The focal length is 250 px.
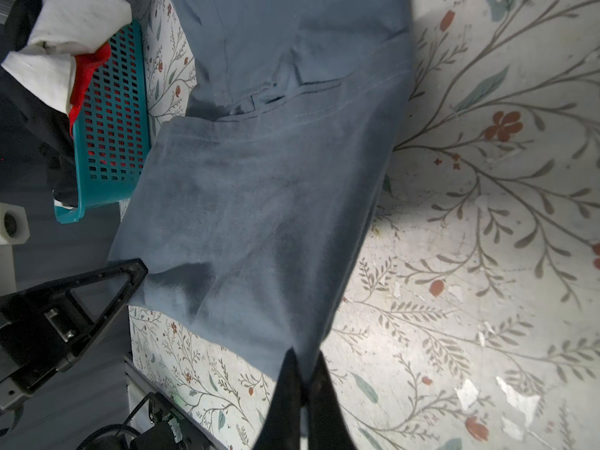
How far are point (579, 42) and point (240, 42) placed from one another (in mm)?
245

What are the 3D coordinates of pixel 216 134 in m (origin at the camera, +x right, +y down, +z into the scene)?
(-0.085, -0.087, 0.259)

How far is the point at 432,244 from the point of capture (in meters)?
0.159

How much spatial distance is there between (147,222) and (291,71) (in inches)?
7.62

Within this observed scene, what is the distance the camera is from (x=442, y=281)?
157 millimetres

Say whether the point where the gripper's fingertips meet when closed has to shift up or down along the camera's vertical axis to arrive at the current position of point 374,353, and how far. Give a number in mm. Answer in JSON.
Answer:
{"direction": "down", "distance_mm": 43}

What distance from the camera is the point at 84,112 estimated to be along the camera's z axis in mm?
359

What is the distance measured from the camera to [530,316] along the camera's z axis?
5.15 inches

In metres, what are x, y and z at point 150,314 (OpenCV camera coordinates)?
(-0.289, 0.163, 0.503)

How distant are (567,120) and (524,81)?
0.090 feet

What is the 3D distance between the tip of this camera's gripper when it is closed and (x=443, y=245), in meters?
0.112

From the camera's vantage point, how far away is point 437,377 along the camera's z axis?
6.44 inches

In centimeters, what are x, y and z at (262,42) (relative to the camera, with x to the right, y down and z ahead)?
(-3.3, -15.1, 22.0)

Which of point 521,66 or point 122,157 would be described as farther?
point 122,157

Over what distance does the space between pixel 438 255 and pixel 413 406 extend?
10.2 centimetres

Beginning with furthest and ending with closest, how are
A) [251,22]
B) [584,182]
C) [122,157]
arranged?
[122,157], [251,22], [584,182]

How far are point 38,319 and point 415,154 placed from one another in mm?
298

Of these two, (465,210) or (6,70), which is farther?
(6,70)

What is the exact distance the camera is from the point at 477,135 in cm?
13.9

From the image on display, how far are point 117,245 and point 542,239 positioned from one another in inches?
13.18

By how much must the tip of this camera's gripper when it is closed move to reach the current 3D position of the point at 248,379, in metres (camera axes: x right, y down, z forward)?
(-0.061, 0.121, 0.208)

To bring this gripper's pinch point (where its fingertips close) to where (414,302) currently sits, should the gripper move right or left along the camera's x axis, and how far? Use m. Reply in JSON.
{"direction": "right", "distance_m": 0.076}

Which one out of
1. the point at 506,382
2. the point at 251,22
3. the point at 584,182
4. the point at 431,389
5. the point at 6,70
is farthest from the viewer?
the point at 6,70

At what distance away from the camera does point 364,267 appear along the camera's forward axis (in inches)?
7.56

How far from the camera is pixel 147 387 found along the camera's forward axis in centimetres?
54.9

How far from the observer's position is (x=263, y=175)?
21.9 centimetres
